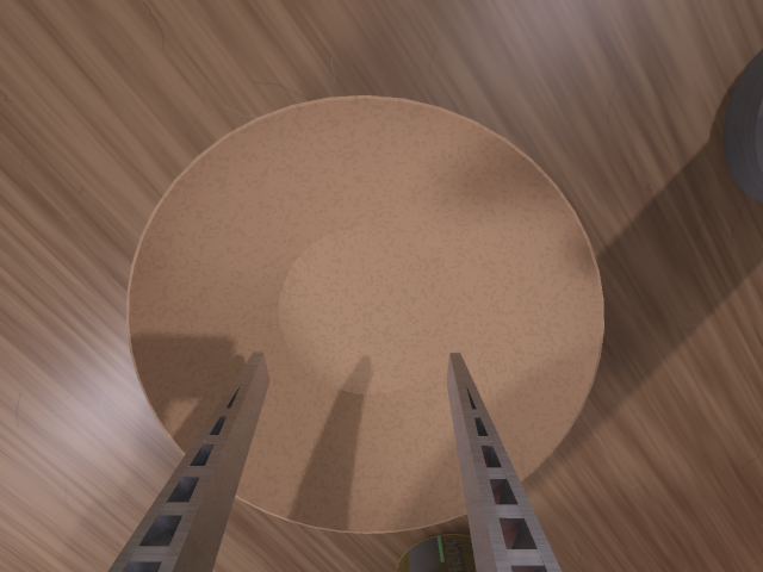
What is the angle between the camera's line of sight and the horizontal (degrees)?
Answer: 73
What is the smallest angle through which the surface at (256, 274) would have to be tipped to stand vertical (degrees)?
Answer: 55
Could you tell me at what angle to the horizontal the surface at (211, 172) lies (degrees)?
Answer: 51
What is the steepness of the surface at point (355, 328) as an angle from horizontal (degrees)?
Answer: 0
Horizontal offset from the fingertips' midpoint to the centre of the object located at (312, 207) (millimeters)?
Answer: 9
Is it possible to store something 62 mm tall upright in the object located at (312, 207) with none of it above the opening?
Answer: nope
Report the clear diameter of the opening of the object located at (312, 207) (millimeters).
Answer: 200
